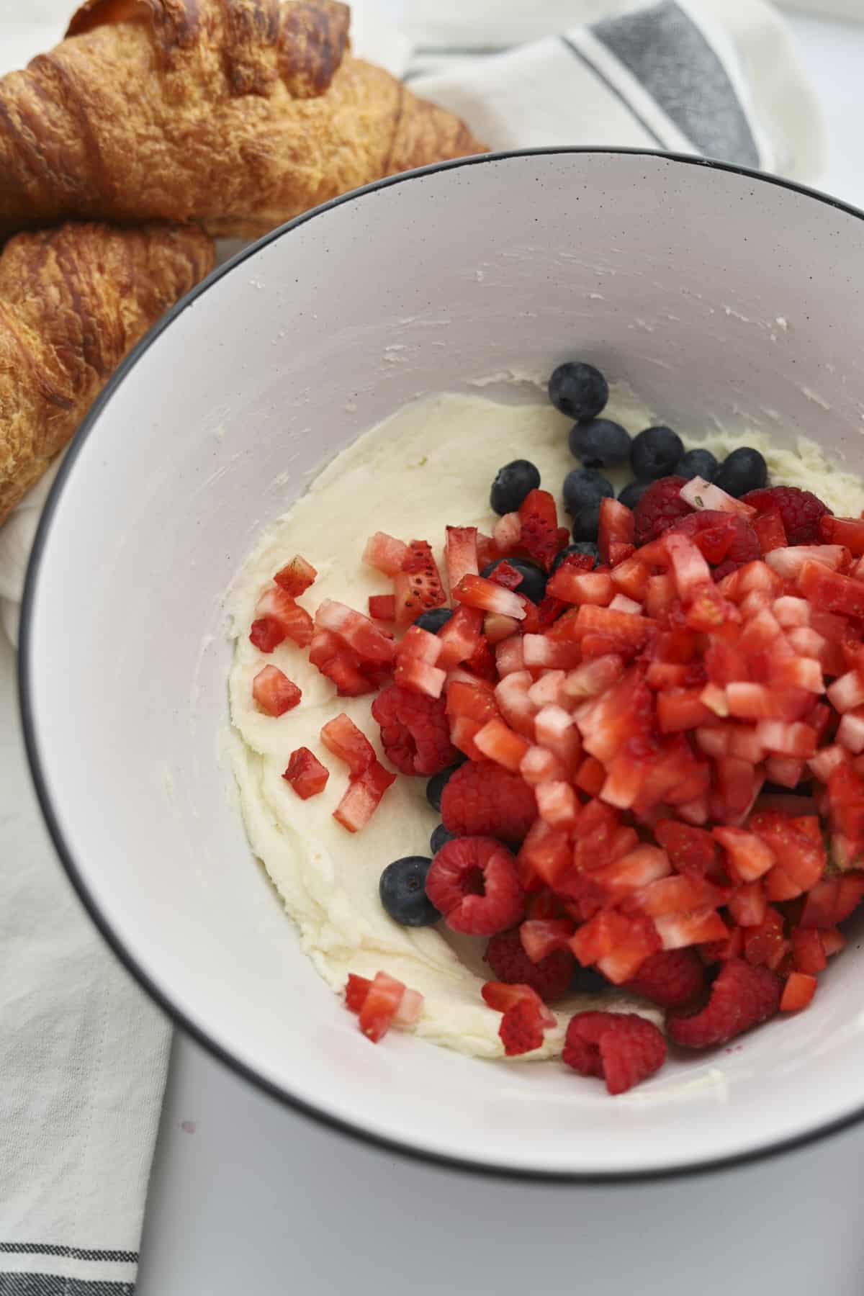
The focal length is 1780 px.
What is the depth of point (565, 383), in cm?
40.7
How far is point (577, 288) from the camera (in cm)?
40.0
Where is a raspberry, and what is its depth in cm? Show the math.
Location: (729, 1006)
Edge pixels: (677, 1043), (773, 975)
Span in pixels = sqrt((773 - 677)^2 + (1043 - 975)^2) = 118 px
Actual span ≈ 2.3 cm
Depth = focal length * actual span / span in pixels = 1780 * 2.3 / 118 = 34.7 cm
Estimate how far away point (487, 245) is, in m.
0.388
